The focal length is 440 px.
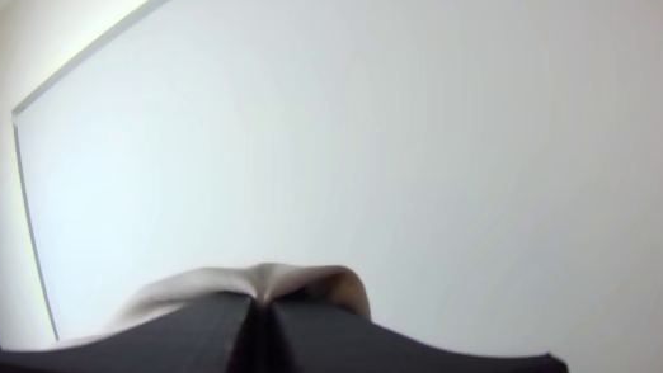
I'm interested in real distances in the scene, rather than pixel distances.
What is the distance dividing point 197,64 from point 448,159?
51.1cm

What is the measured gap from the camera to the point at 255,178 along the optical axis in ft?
2.577

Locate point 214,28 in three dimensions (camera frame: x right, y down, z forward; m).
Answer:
(-0.223, -0.311, 0.791)

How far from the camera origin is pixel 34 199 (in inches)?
42.73

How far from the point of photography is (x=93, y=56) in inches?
36.75

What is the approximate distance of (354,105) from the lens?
0.703 meters

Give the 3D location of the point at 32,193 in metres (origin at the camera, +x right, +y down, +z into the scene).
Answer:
(-0.888, 0.025, 1.086)

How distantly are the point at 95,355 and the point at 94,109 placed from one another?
1.067m

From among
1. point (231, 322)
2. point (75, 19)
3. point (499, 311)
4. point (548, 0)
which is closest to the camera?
point (231, 322)

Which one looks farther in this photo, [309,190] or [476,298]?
[309,190]

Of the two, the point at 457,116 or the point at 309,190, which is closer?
the point at 457,116

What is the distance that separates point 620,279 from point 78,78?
1249mm

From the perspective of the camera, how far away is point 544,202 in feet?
1.994

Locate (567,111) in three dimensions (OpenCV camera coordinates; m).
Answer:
(0.357, -0.109, 0.580)

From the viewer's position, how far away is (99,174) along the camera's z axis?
948 millimetres

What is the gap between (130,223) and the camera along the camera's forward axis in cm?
92.1

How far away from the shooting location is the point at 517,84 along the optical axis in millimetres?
604

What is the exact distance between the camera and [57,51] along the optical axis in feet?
3.245

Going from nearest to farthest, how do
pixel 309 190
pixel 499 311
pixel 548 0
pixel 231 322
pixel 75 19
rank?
pixel 231 322 → pixel 548 0 → pixel 499 311 → pixel 309 190 → pixel 75 19

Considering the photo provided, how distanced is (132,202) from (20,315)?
837mm

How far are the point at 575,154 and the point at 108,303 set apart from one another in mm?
1070

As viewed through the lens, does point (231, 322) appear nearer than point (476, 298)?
Yes

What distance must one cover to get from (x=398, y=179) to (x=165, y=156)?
484mm
